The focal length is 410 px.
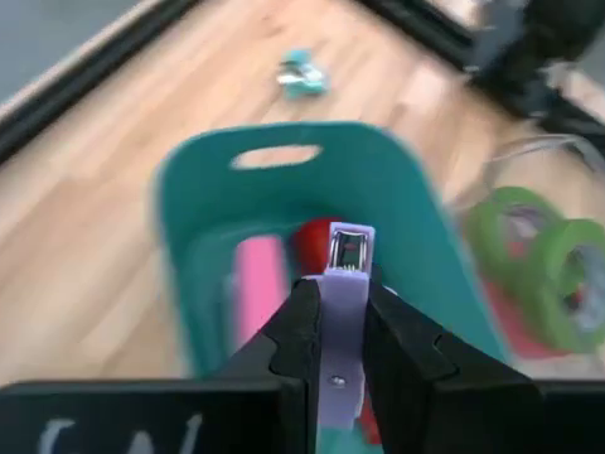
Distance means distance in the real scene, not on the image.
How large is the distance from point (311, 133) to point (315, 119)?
0.17m

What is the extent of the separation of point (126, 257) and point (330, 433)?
0.21 meters

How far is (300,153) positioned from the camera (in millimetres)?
414

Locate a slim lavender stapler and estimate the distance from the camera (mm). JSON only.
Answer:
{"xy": [348, 257], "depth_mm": 101}

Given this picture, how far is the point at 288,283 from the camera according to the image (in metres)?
0.35

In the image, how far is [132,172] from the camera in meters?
0.35

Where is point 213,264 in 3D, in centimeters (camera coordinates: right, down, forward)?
(-7.2, 3.0, 33.4)

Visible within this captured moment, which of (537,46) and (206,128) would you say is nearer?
(206,128)

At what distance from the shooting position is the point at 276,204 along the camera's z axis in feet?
1.12

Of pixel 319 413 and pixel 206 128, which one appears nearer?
pixel 319 413

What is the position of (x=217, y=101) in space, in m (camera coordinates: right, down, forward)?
(-0.085, -0.125, 0.408)

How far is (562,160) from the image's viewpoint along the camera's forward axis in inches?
21.78

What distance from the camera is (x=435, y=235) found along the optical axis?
28.7cm

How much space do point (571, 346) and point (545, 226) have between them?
0.353 feet

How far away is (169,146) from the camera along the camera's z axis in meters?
0.37

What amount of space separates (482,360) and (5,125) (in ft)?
1.24

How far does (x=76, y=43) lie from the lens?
53.57 inches

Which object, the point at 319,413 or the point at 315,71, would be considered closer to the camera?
the point at 319,413
